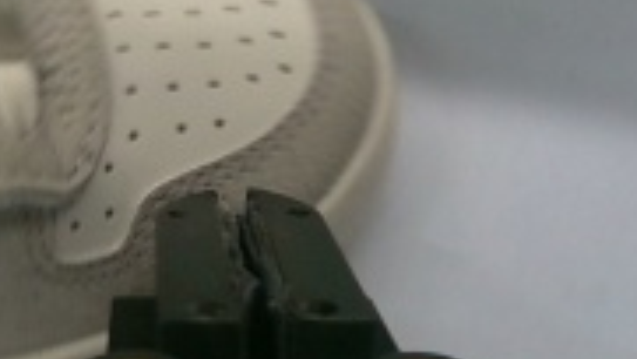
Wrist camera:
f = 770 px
Distance between the spot at pixel column 610, row 72 and the spot at pixel column 543, row 195 please
Measure in cm. Just the number.
=> 3.2
Distance between the spot at pixel column 318, row 300 and the spot at pixel column 402, row 75 please
Measure in cm. Just the number.
=> 9.3
Distance between the spot at pixel column 522, row 322 and the spot at pixel column 381, row 184 please
Measure in cm. Just the number.
=> 3.4
Could you estimate how far the spot at pixel column 406, row 146 is from the camera (cm)? Just the number.
=> 15.3
Depth to the spot at pixel column 318, row 300, please. Measure in cm. Just the number.
=> 7.8
Is the spot at pixel column 402, row 75 further back in the scene than the spot at pixel column 522, row 322?
=> yes
depth from camera for the spot at pixel column 381, row 184
Measure in cm. Just the number.
=> 14.7
